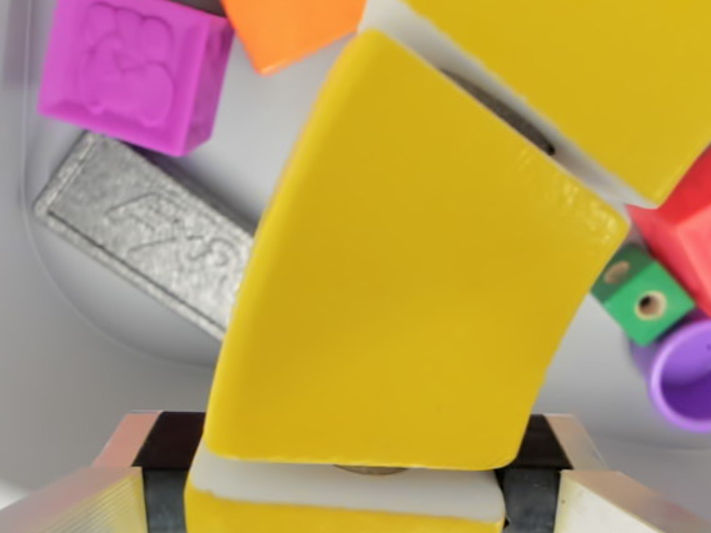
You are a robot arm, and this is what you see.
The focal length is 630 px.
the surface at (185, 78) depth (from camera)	24.2 cm
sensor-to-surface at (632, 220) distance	30.9 cm
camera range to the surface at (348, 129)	6.8 cm
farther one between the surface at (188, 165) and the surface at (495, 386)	the surface at (188, 165)
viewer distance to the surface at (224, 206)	29.5 cm
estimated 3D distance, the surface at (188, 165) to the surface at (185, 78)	6.5 cm
